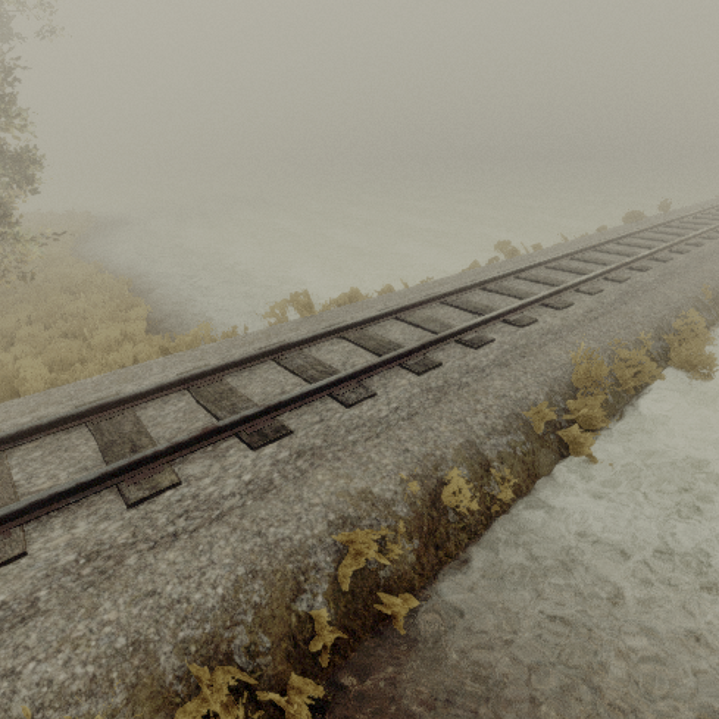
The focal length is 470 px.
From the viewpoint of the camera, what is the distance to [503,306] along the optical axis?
32.7 feet

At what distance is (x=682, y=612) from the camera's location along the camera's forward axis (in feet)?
15.5

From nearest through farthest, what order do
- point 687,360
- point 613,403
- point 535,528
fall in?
point 535,528
point 613,403
point 687,360

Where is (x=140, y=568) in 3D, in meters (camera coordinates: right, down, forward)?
(-1.98, 1.85, 4.44)

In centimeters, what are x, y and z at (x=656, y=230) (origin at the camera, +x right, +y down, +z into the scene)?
(1071, -474, 1660)

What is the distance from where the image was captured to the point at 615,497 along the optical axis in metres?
6.14

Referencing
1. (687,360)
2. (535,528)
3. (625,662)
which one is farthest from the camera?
(687,360)

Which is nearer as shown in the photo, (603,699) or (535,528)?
(603,699)

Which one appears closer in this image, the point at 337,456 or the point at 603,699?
the point at 603,699

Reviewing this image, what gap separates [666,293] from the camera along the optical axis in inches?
431

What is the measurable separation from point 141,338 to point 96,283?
204 inches

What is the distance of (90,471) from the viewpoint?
17.8ft

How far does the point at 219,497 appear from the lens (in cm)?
509

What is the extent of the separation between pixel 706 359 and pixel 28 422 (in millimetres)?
10723

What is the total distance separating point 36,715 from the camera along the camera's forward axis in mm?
3449

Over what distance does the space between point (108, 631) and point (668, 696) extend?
4490mm

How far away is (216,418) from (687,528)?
583 centimetres

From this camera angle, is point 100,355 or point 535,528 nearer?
point 535,528

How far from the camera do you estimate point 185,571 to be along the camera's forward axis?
14.4 ft

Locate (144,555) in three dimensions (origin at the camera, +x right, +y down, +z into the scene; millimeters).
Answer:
(-1990, 1779, 4551)

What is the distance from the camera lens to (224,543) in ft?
15.3

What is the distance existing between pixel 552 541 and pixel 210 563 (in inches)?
143
